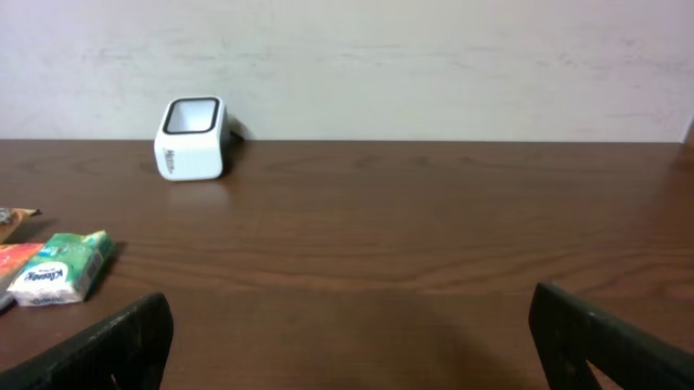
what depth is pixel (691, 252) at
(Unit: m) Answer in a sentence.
The z-distance from the camera to pixel (691, 252) is 0.358 meters.
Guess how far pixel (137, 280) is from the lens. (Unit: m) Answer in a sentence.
Pixel (137, 280) appears at a camera distance of 0.336 meters.
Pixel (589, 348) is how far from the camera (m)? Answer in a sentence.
From where the picture was taken, pixel (589, 348) is about 0.073 meters away.
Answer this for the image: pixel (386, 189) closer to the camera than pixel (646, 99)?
Yes.
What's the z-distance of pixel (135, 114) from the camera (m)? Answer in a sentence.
Looking through the camera, pixel (135, 114) is about 0.602 meters away.
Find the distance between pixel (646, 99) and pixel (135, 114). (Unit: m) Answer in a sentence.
From pixel (646, 99) to pixel (135, 114) it is 0.848 meters.
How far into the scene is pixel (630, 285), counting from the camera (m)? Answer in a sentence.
The estimated depth of pixel (630, 285) from the camera is 0.321 meters.
